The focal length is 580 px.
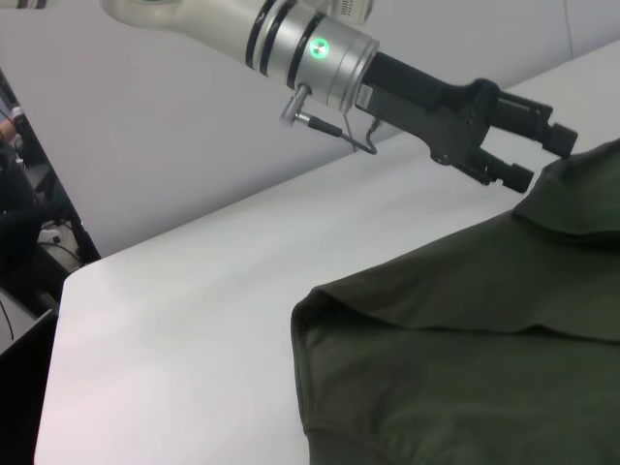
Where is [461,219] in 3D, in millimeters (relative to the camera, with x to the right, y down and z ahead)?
(138, -14, 556)

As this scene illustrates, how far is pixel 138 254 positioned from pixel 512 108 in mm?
498

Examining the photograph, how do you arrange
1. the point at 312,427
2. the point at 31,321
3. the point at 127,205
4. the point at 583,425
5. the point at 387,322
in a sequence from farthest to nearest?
the point at 31,321 → the point at 127,205 → the point at 387,322 → the point at 312,427 → the point at 583,425

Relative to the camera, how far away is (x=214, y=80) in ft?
2.556

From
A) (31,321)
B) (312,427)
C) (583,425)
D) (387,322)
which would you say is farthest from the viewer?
(31,321)

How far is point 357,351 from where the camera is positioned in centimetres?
41.6

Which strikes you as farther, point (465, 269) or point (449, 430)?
point (465, 269)

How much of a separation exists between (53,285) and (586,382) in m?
1.688

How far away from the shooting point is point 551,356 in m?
0.351

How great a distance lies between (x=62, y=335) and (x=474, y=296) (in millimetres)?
415

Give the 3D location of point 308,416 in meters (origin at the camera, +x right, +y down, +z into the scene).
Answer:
(-0.004, 0.113, 0.365)

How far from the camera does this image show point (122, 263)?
2.431 ft

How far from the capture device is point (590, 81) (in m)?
0.801

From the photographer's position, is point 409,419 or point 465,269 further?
point 465,269

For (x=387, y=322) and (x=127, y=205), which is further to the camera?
(x=127, y=205)

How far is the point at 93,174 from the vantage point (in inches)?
30.66

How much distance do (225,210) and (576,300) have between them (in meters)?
0.519

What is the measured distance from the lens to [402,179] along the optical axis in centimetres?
69.9

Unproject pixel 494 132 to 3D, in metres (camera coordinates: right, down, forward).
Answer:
(0.226, -0.128, 0.744)

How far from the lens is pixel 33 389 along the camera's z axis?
0.618m

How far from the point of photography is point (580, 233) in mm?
456

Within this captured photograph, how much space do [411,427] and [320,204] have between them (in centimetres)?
41.0

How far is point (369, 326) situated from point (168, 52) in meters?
0.487
